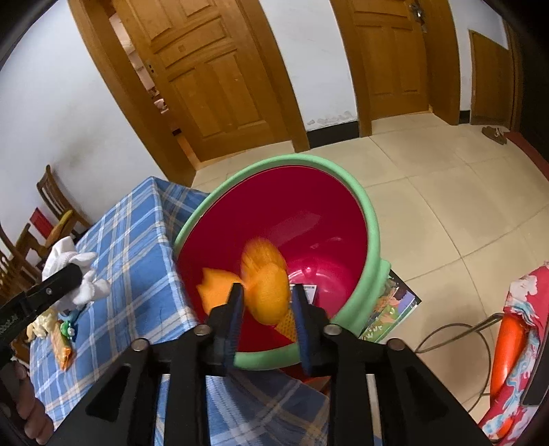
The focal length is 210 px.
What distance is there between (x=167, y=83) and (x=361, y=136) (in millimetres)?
1401

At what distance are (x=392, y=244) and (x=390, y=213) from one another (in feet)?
0.525

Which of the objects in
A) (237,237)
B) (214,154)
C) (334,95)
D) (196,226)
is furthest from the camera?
(214,154)

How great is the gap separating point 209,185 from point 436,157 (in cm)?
147.6

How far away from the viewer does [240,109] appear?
1271 millimetres

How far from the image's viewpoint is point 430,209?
0.733 m

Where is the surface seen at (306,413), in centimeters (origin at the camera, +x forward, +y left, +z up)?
(14.7, -3.5, -16.9)

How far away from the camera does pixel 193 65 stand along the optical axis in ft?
3.300

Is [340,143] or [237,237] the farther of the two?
[340,143]

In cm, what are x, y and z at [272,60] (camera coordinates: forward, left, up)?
(82.8, -1.3, 90.7)

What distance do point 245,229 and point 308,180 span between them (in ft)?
0.432

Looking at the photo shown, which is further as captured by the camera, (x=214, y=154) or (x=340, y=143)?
(x=214, y=154)

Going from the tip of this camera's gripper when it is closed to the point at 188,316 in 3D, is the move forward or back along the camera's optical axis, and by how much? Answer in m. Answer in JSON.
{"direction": "forward", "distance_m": 0.027}

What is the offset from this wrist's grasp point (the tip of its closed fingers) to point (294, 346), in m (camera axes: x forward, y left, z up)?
(0.010, -0.017, -0.045)

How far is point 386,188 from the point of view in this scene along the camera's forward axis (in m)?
0.888

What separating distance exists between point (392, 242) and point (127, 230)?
81.9 centimetres

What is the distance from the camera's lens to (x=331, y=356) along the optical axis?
0.066 m

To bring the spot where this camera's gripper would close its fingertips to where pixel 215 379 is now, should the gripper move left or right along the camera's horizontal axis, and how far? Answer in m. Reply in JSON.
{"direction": "left", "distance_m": 0.038}

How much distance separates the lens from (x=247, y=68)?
3.354ft

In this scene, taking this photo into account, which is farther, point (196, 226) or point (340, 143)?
point (340, 143)

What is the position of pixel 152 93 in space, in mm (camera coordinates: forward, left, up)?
(1185, 907, 1096)

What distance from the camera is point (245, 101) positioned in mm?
1222

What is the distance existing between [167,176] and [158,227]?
1.282 meters

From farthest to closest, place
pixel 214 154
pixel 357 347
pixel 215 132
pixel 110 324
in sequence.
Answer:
pixel 214 154
pixel 215 132
pixel 110 324
pixel 357 347

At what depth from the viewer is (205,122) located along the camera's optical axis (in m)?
1.371

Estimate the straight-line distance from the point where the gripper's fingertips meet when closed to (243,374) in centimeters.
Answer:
10.8

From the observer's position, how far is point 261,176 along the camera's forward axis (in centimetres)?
28.5
